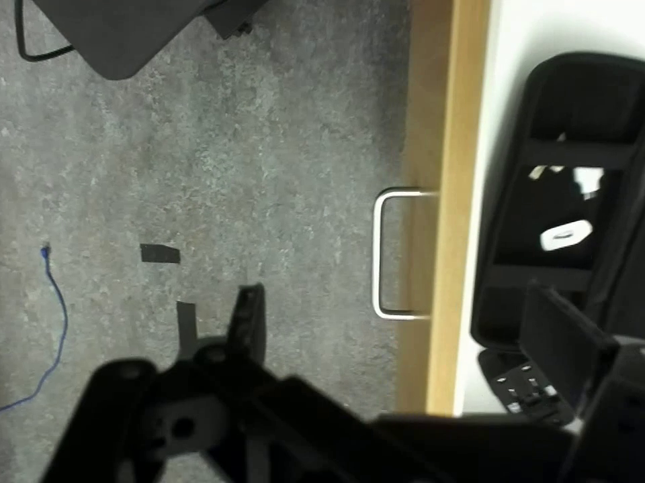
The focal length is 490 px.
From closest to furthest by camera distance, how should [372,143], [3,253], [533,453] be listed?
[533,453] → [372,143] → [3,253]

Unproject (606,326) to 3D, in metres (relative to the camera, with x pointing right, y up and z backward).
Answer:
(0.240, -0.072, -0.432)

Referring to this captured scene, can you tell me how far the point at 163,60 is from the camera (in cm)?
105.3

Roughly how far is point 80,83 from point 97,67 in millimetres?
821

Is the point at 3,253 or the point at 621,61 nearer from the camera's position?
the point at 621,61

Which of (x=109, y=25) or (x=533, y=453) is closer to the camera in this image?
(x=533, y=453)

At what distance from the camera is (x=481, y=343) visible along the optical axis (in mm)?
435

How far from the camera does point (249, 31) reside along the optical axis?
1027 millimetres

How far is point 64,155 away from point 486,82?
111.0cm

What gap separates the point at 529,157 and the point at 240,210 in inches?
33.94

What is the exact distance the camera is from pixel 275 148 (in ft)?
3.643

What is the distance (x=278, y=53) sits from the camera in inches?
41.01

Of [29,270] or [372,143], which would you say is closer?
[372,143]

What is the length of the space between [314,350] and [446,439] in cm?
123.4

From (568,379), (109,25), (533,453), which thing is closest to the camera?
(533,453)

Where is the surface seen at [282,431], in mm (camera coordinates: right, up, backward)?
(-7, -33, -85)

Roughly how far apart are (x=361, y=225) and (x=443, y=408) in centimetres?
83.2

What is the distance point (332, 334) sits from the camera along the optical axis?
1.277 m

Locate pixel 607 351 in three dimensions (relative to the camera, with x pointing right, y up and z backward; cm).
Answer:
(7.0, -2.8, -12.6)

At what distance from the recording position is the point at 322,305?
125.0 centimetres

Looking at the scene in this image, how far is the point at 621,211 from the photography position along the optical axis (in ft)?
1.311

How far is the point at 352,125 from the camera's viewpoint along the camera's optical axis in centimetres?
108.8

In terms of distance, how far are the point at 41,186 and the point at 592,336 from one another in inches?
50.44
